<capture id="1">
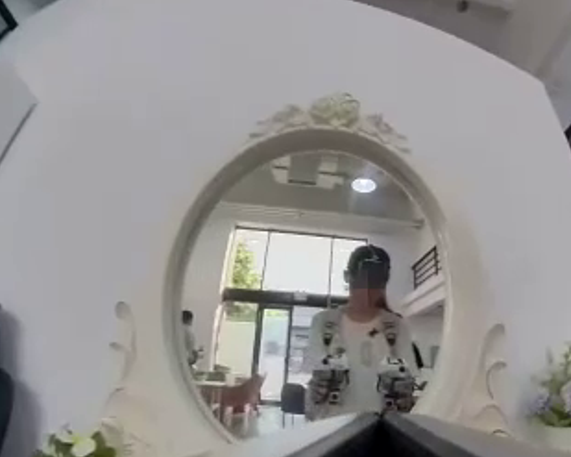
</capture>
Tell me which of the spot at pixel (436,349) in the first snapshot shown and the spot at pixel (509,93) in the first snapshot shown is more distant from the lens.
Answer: spot at pixel (509,93) in the first snapshot shown
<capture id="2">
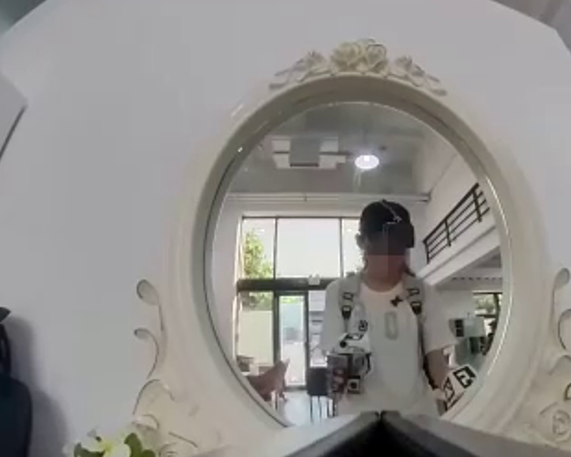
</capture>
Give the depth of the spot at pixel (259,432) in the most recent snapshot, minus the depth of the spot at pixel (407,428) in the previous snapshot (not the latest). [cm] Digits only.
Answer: 20.5
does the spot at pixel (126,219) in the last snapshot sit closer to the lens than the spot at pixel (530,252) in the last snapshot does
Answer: No.
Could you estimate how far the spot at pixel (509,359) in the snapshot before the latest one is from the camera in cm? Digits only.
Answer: 33.2
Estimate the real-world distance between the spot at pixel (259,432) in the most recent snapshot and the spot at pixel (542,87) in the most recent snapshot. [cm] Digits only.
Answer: 86.6
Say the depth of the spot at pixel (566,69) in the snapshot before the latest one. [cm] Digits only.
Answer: 236.8
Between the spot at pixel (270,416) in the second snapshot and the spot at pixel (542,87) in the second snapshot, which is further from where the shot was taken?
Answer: spot at pixel (542,87) in the second snapshot
